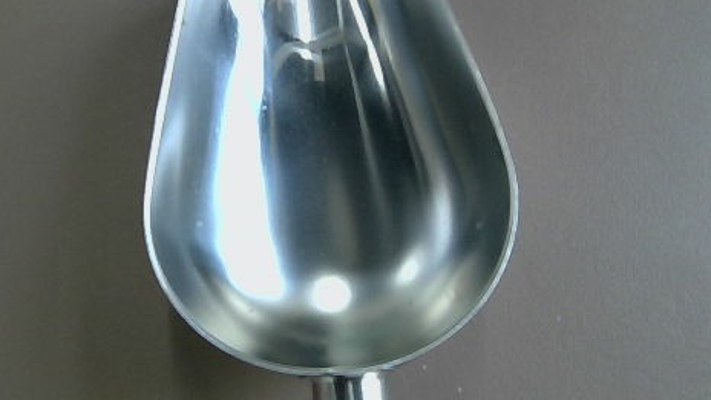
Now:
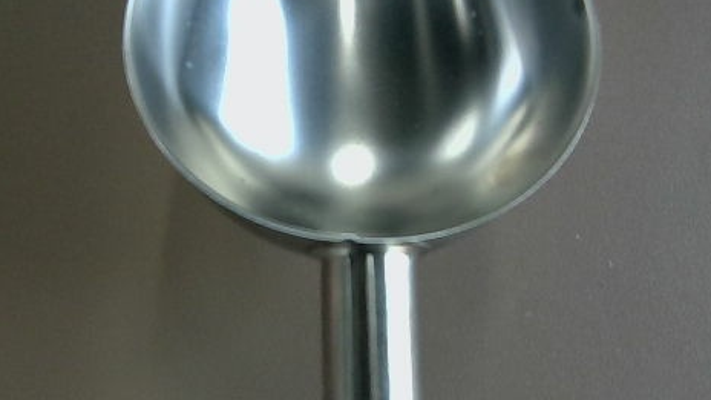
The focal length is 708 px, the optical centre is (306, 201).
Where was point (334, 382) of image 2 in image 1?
on the gripper
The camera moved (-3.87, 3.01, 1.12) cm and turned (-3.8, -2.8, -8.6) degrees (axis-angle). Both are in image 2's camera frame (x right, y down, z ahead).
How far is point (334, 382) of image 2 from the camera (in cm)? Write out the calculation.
In image 1: it moves with the camera, so can't triangulate
Estimated depth ≈ 11.1 cm
